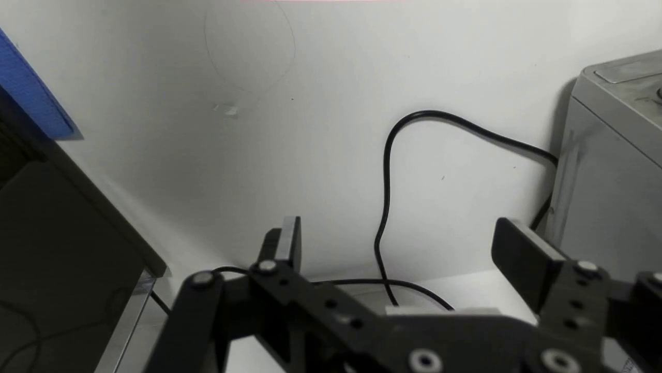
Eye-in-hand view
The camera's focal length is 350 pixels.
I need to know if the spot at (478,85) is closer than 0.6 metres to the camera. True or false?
true
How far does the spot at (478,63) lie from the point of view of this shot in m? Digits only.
0.327
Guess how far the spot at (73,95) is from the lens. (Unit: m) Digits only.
0.349
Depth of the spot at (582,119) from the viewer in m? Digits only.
0.319
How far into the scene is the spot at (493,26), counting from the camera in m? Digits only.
0.307
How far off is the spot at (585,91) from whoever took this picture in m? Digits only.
0.308
